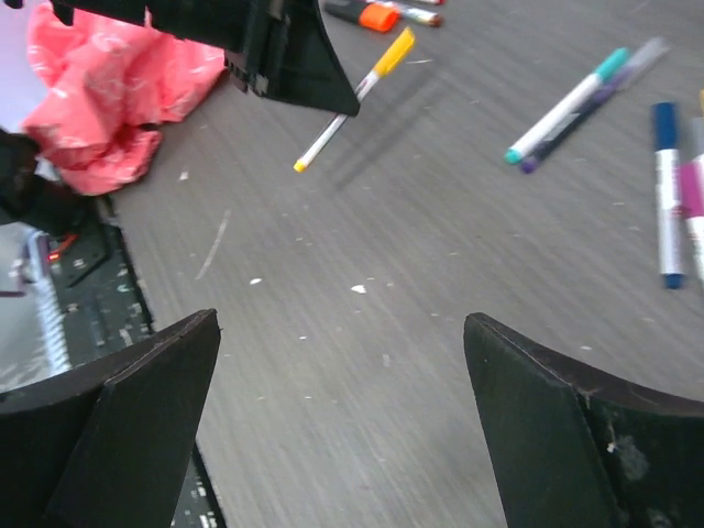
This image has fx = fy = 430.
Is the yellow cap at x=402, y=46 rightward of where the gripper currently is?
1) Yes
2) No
1
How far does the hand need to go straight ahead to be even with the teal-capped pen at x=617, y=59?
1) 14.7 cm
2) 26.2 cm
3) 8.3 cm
2
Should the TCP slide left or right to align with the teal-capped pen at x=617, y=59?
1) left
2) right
2
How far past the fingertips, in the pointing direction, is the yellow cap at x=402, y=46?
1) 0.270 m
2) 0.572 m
1
